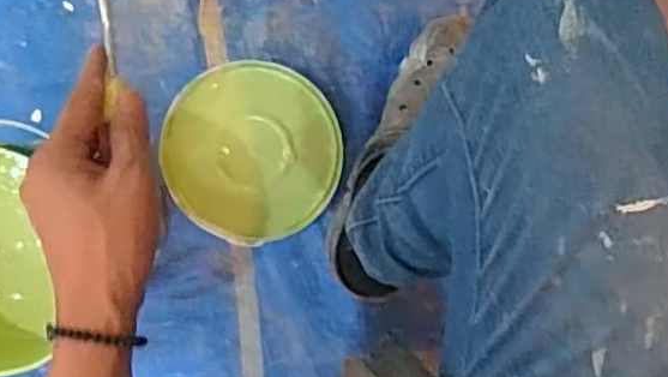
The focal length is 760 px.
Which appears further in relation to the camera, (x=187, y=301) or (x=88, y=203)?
(x=187, y=301)

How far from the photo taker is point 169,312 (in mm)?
752

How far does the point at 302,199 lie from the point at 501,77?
453 mm

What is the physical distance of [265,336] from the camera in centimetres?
76.5

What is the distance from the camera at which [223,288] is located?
75.2 cm

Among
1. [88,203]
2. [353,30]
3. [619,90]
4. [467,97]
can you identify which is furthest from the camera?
[353,30]

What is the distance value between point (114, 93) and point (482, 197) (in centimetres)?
25.0

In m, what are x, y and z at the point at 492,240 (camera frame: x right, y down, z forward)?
(0.070, 0.023, 0.337)

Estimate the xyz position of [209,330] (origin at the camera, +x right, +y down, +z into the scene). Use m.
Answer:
(-0.126, 0.143, 0.763)

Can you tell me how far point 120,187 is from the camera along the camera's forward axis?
0.42 m

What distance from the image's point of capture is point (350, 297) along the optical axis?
0.74m

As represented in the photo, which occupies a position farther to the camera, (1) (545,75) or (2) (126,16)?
(2) (126,16)

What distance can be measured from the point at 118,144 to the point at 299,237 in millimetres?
335

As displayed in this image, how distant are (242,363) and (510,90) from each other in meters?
0.55

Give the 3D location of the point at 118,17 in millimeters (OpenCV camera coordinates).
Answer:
(-210, -166, 734)

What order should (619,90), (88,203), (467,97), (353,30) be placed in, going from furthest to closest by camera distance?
(353,30)
(88,203)
(467,97)
(619,90)

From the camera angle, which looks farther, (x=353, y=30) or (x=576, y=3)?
(x=353, y=30)

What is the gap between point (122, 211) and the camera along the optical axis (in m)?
0.41

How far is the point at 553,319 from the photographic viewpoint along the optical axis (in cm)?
32.0

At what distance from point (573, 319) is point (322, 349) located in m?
0.47

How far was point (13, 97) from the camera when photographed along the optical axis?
737 mm

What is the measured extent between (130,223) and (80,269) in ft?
0.12

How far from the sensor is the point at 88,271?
0.41m
